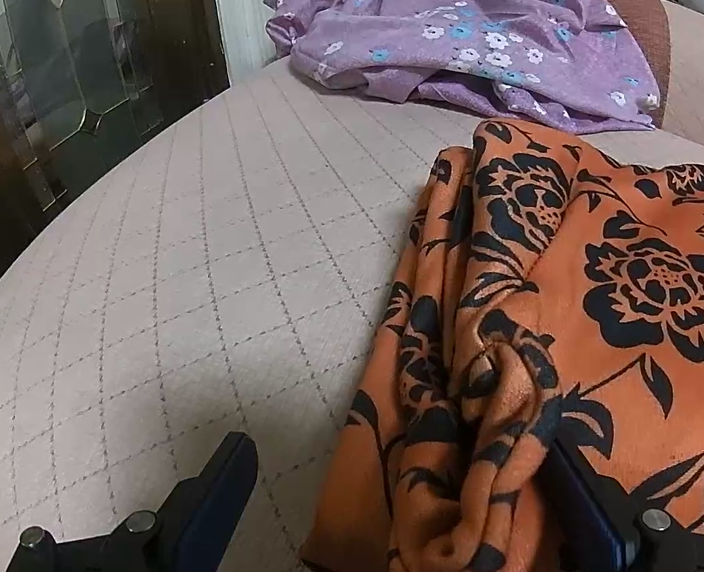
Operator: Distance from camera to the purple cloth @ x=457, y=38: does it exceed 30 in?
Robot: no
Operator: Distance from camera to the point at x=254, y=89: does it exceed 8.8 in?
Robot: yes
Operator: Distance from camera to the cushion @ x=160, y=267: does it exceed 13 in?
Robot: no
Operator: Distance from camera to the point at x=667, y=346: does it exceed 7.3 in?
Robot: no
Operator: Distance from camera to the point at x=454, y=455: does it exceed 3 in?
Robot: yes
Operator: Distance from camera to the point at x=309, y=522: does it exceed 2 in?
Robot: yes
